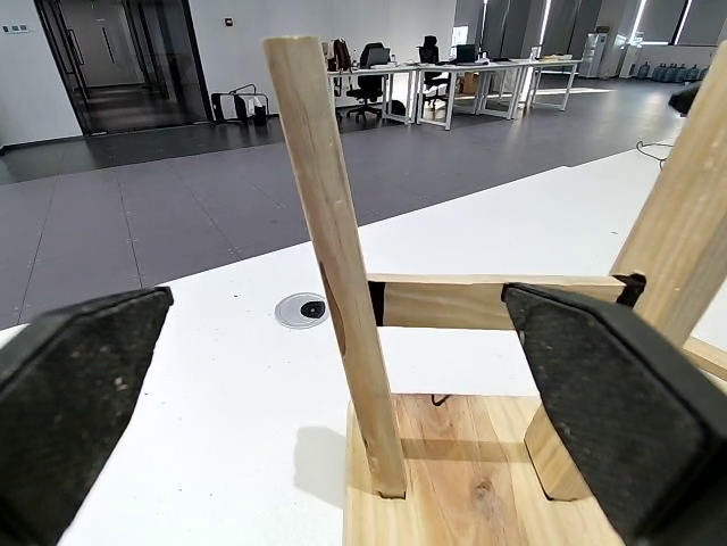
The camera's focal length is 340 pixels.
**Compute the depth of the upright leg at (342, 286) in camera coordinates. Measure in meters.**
Approximately 0.125 m.

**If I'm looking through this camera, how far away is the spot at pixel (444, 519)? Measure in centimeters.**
Approximately 18.4 cm.

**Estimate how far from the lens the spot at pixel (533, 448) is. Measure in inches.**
Approximately 8.2 in.

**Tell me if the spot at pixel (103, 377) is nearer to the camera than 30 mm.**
No.

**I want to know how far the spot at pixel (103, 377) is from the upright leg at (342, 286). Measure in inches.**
Approximately 2.9 in.

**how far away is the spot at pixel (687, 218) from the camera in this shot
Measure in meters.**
Approximately 0.123 m.

